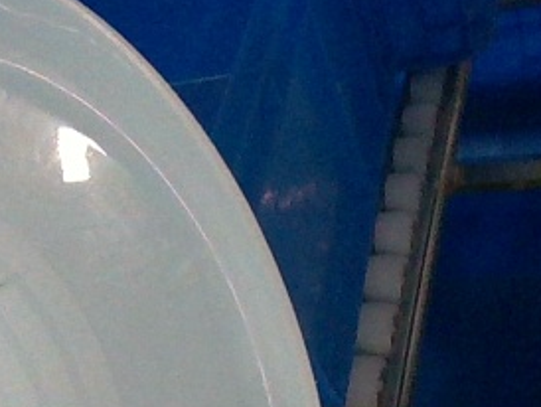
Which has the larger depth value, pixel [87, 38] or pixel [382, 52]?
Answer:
pixel [382, 52]
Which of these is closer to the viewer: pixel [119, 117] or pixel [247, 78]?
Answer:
pixel [119, 117]
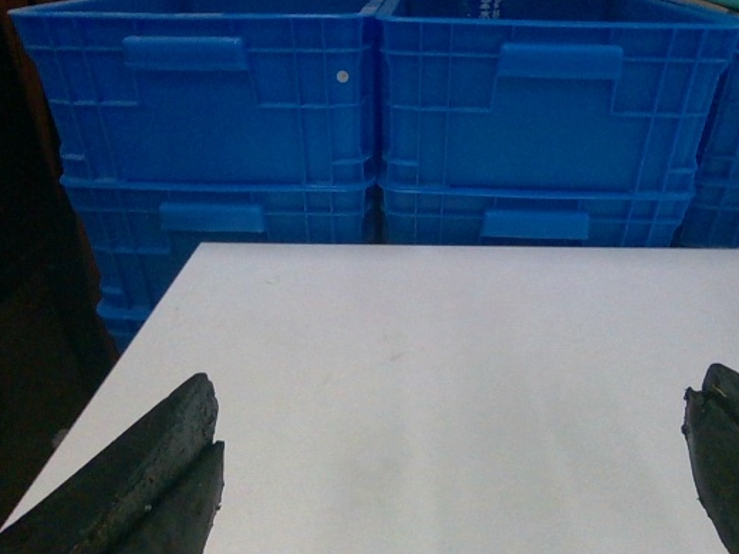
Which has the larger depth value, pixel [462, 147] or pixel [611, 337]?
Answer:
pixel [462, 147]
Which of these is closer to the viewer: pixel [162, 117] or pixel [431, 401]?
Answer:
pixel [431, 401]
